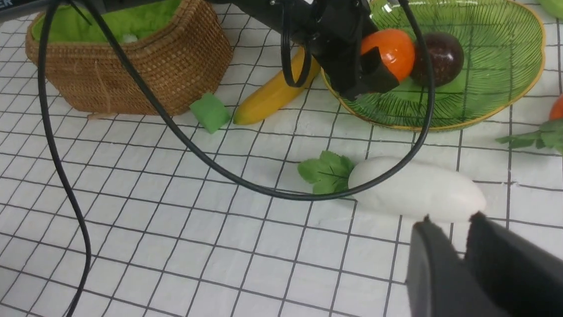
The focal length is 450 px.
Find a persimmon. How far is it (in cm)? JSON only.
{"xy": [390, 52], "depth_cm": 45.7}
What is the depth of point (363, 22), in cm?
44.2
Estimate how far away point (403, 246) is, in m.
0.440
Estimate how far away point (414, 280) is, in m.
0.101
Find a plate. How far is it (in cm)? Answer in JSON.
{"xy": [496, 102], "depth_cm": 49.8}
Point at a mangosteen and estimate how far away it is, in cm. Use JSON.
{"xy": [437, 57], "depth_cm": 49.9}
